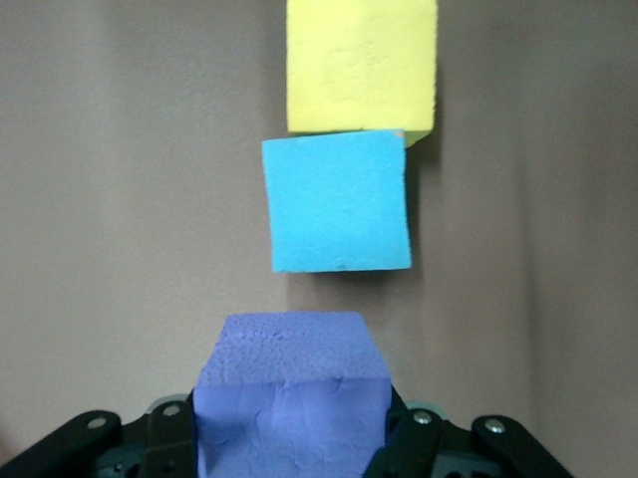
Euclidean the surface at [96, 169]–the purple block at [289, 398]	19.2 cm
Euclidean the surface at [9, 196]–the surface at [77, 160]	4.8 cm
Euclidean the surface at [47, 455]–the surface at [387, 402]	9.1 cm
